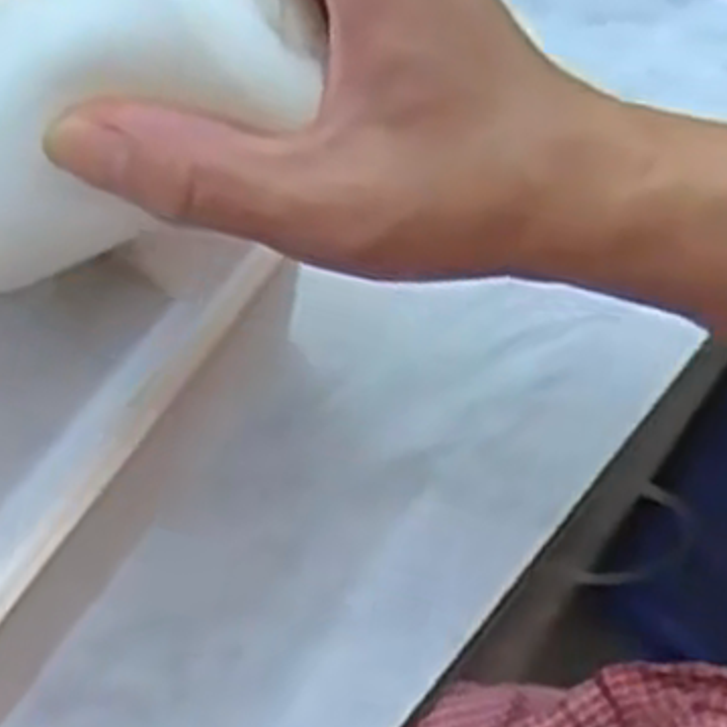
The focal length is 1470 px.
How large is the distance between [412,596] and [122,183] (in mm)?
163

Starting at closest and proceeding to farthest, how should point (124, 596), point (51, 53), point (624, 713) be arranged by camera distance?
point (51, 53), point (124, 596), point (624, 713)

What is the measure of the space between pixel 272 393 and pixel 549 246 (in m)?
0.124

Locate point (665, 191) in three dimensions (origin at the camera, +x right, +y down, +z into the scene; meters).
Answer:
(0.065, -0.037, 0.331)

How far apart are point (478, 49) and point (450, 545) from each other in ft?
0.527

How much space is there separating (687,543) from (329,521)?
0.629 m

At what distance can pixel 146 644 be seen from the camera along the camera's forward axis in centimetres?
39.0

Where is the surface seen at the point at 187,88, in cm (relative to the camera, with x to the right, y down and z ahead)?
(-3.5, -5.5, 29.4)

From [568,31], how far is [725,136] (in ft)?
0.629

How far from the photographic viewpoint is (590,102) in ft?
1.112

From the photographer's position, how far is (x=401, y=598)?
0.411 metres

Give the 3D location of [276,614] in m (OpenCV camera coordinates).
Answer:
(-0.024, 0.069, 0.402)

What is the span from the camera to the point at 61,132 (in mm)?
296

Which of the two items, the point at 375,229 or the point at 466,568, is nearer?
the point at 375,229

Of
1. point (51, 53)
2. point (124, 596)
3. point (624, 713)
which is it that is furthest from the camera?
point (624, 713)

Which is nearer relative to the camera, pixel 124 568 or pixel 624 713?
pixel 124 568

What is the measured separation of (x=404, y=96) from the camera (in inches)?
11.96

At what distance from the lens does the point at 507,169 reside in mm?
315

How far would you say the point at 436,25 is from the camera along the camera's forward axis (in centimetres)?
30.2

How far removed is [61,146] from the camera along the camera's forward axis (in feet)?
0.975

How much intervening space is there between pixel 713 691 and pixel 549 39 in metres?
0.230

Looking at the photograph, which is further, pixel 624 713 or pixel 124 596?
pixel 624 713

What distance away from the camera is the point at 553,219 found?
0.324 metres
